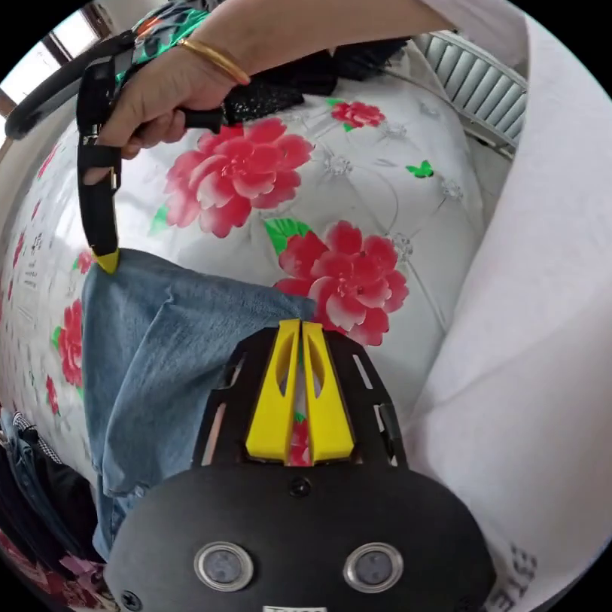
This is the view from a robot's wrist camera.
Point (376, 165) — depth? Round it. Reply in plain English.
The range from the camera to point (376, 165) is 8 in.
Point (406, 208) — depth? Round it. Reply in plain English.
The range from the camera to point (406, 208) is 8 in.
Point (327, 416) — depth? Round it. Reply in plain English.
The range from the camera to point (327, 416) is 3 in.
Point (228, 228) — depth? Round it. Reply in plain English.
The range from the camera to point (228, 228) is 8 in.
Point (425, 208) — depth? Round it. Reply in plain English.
The range from the camera to point (425, 208) is 8 in.
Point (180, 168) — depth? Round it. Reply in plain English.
The range from the camera to point (180, 168) is 9 in.
